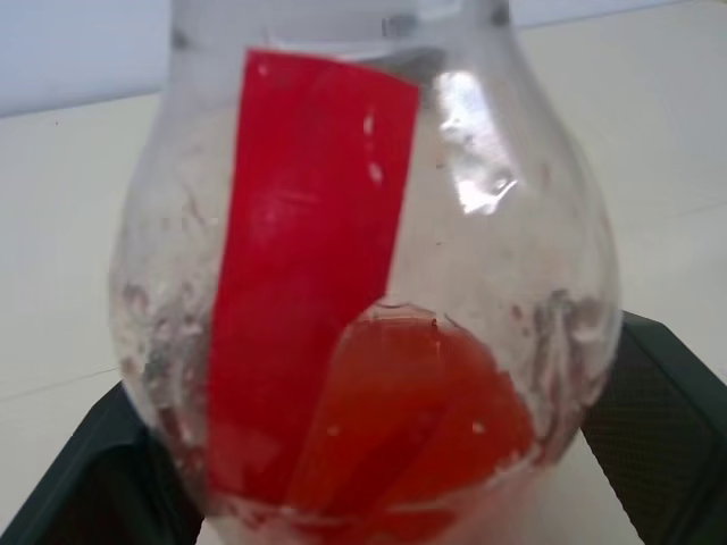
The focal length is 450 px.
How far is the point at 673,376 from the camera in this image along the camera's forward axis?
0.207 feet

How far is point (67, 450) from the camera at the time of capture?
0.06 metres

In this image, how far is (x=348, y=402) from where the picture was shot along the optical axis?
7.1cm

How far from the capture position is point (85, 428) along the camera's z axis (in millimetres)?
66

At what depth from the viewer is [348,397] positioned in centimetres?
7.2

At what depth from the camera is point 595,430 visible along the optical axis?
0.257 feet

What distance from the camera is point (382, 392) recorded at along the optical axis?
72 millimetres
